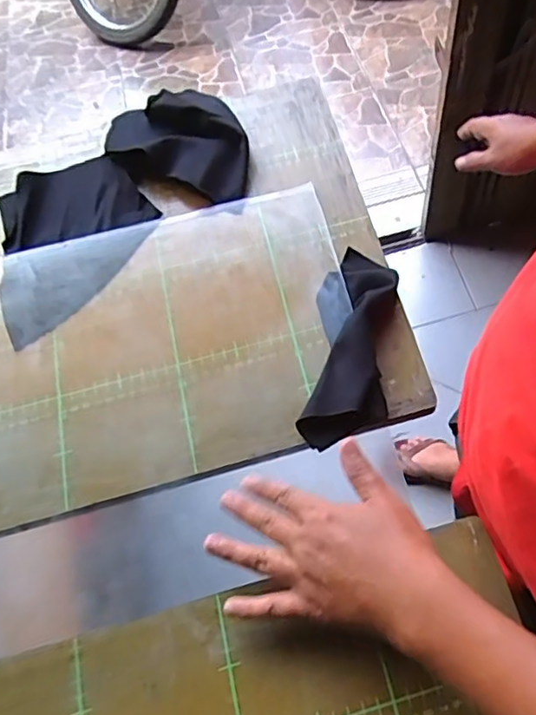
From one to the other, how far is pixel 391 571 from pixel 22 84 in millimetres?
2334

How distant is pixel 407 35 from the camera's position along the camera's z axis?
6.646 ft

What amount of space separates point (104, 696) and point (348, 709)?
166 millimetres

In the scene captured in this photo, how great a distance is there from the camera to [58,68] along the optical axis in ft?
7.341

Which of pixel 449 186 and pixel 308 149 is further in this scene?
pixel 449 186

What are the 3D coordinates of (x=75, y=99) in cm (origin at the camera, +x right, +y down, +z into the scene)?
(-62.2, -85.2, 211.4)

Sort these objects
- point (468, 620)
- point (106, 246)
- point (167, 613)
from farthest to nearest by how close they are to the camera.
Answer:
point (106, 246) → point (167, 613) → point (468, 620)

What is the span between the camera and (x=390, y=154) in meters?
1.787

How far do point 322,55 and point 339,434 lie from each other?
6.228 feet

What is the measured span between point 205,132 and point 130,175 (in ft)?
0.283

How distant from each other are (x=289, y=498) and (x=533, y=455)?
7.25 inches

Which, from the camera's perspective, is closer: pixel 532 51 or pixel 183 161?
pixel 183 161

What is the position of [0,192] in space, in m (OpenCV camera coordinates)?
(-0.262, -0.165, 0.651)

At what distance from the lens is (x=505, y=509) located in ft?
1.218

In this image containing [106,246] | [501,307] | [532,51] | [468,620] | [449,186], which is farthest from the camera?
[449,186]

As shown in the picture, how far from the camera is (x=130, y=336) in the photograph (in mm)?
554

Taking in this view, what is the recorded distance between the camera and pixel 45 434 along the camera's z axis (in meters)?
0.530

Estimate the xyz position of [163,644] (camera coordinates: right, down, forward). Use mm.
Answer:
(-70, 201, 445)

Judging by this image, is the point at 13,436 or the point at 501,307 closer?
the point at 501,307

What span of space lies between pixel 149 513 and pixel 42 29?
2.411 m

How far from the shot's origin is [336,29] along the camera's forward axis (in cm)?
205.5

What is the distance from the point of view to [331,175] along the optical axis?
60.1cm

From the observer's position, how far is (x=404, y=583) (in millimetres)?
369
